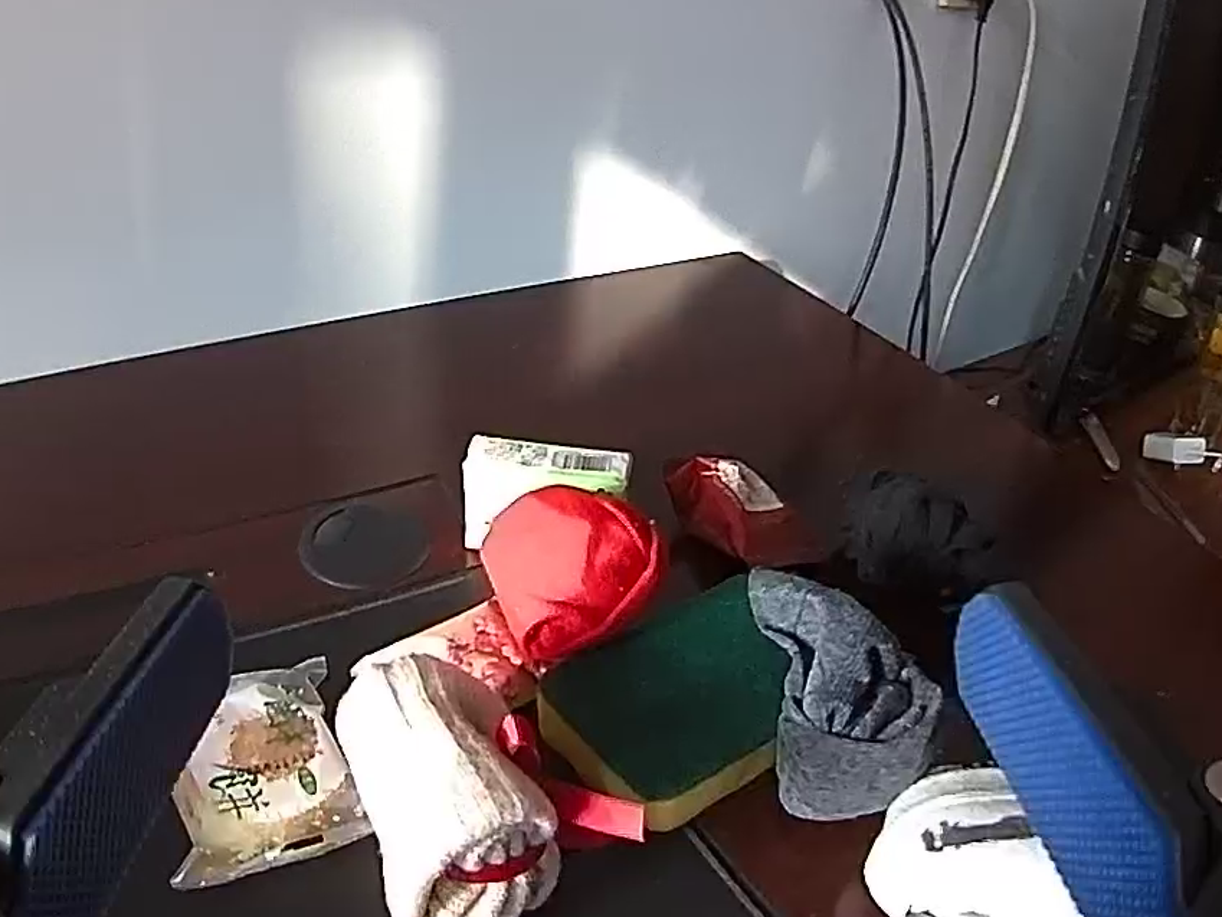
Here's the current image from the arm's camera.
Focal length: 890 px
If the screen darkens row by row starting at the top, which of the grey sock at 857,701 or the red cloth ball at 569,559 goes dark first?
the red cloth ball
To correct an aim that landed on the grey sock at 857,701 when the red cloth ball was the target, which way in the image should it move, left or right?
left
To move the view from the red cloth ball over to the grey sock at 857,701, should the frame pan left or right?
right
